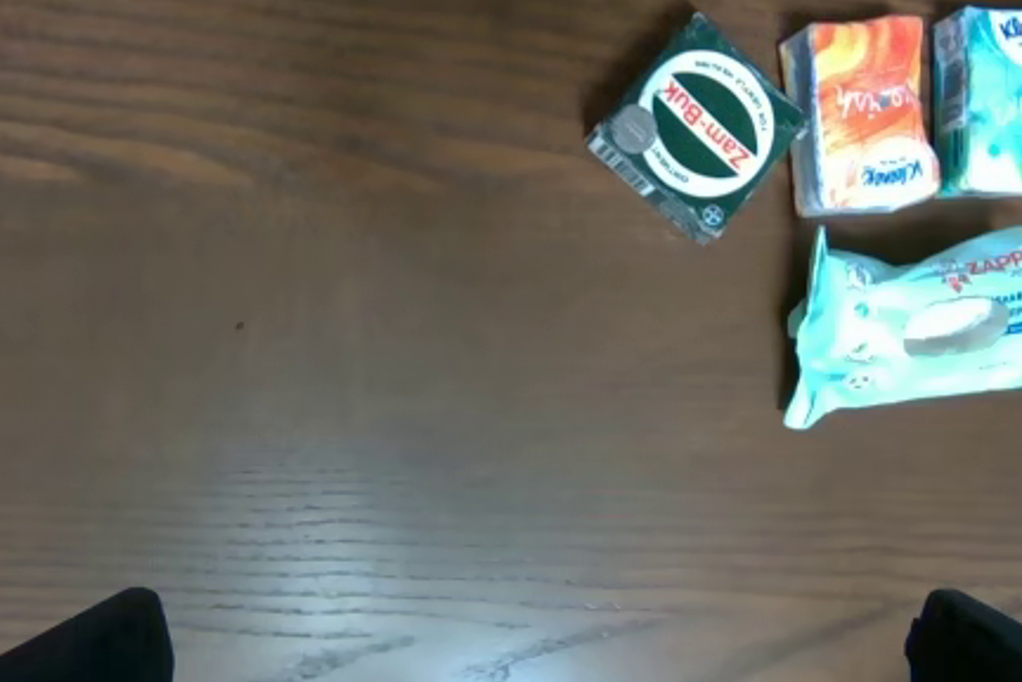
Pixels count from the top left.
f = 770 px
| width of the dark green Zam-Buk packet in scene | 6 cm |
